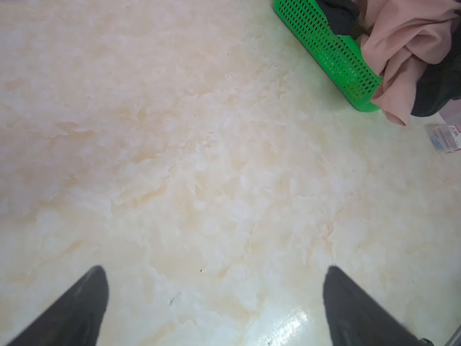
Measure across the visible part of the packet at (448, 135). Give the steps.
Real span ≈ 6.0 cm
Edge pixels: (432, 143), (460, 130)
Apparent span = √((460 - 432)² + (143 - 130)²) = 31 px
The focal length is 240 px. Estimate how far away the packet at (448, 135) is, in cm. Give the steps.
Distance = focal length · real span / apparent span = 240 · 6.0 / 31 = 46.5 cm
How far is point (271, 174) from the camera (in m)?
0.38
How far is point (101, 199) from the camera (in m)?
0.31
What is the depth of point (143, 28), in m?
0.42
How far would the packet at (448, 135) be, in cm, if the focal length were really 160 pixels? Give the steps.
Distance = focal length · real span / apparent span = 160 · 6.0 / 31 = 31.0 cm
